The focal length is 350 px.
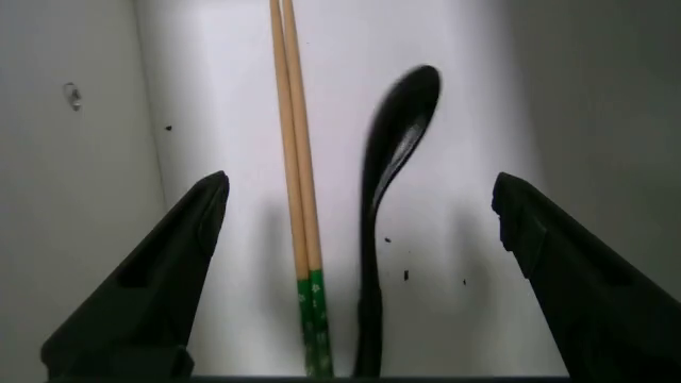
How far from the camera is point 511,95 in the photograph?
16.8 cm

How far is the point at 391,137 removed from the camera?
169mm

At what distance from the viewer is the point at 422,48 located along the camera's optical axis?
170 mm

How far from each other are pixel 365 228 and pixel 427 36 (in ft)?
0.321

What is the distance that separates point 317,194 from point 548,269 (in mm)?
106

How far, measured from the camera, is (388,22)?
6.75 inches

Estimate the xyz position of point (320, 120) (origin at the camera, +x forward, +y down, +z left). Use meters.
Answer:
(0.173, -0.035, 0.009)

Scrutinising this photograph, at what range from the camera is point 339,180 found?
6.78 inches

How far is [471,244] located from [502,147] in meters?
0.048

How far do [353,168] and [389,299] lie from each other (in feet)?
0.218

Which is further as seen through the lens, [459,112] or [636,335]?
[459,112]

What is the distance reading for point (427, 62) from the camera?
170 mm

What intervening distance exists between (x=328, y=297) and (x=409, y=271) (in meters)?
0.042

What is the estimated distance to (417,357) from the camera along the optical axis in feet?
0.555

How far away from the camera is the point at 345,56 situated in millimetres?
173

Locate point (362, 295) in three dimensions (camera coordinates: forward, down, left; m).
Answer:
(0.171, 0.051, -0.011)

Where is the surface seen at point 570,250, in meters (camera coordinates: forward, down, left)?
(0.085, 0.015, -0.057)

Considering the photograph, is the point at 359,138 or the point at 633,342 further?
the point at 359,138

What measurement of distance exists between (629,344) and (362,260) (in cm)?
11.5

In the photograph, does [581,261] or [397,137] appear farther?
[397,137]

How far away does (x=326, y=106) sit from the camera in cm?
17.3
